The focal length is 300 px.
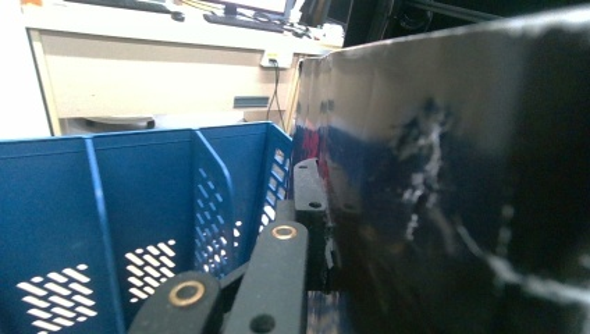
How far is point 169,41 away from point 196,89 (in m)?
0.26

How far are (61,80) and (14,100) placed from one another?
0.17 meters

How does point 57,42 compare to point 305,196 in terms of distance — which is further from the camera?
point 57,42

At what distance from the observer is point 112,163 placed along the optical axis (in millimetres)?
248

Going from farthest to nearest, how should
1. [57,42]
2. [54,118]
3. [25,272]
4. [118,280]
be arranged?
[54,118] > [57,42] > [118,280] > [25,272]

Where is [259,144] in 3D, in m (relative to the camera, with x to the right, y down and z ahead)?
(-0.040, -0.025, 0.329)

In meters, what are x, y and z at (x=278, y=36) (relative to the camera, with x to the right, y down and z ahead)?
(-0.089, -0.685, 1.583)

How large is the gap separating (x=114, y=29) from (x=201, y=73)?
0.39 m

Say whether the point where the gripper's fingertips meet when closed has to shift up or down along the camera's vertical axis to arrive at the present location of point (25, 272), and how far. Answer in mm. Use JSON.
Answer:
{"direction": "down", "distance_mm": 82}

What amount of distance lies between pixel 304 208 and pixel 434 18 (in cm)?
170.5

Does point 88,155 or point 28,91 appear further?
point 28,91

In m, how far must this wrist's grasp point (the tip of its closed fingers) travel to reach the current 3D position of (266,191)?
0.24

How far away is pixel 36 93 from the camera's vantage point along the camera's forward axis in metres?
1.14

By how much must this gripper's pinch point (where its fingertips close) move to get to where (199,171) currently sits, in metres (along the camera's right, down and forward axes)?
(-0.097, -0.003, 0.161)

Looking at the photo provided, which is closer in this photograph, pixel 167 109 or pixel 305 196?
pixel 305 196

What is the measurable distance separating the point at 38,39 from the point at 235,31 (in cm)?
75.4

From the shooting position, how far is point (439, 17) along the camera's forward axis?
4.754 feet

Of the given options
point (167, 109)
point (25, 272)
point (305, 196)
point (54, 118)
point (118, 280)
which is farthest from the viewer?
point (167, 109)

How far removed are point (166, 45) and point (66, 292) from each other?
4.097ft

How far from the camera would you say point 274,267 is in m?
0.06

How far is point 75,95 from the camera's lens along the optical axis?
4.018 ft

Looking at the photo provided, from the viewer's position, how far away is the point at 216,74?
1498mm

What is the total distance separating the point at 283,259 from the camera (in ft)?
0.21

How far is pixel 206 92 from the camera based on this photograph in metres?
1.52

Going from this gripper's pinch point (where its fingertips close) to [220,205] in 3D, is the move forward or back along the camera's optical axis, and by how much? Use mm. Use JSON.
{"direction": "forward", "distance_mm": 134}

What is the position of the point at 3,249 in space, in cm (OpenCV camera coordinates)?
(-23.0, 6.5, 23.6)

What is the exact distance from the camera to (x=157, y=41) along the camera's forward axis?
4.182 feet
